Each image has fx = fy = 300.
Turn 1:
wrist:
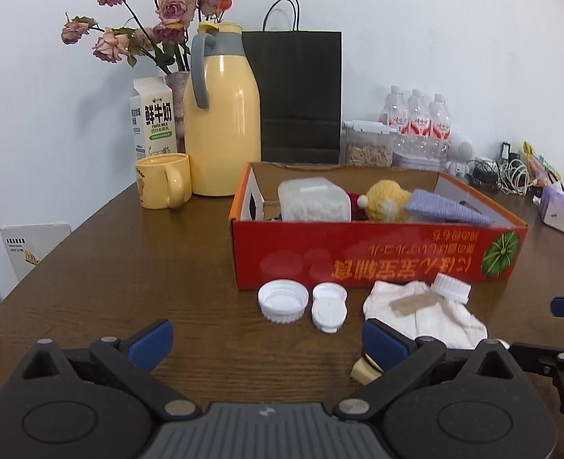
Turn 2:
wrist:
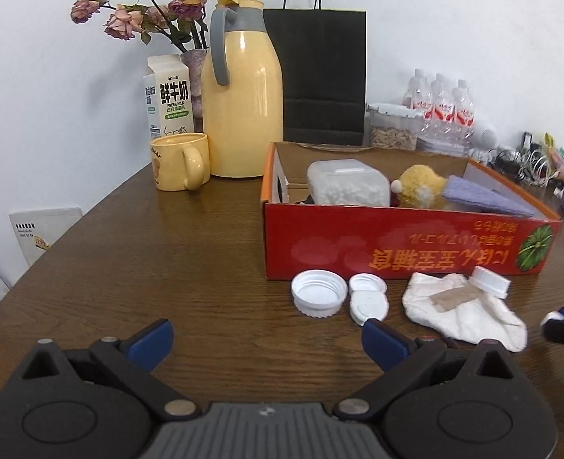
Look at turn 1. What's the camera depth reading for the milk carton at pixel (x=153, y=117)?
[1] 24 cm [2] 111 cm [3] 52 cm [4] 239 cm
3
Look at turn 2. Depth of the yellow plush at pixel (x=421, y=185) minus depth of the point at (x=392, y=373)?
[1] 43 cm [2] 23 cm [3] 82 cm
2
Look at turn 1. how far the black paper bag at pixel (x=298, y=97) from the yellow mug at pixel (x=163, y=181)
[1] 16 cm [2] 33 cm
2
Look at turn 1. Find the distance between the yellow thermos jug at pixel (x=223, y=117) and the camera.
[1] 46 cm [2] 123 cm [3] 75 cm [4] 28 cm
1
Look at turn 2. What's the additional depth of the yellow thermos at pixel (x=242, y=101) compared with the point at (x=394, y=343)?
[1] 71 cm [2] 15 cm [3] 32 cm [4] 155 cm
3
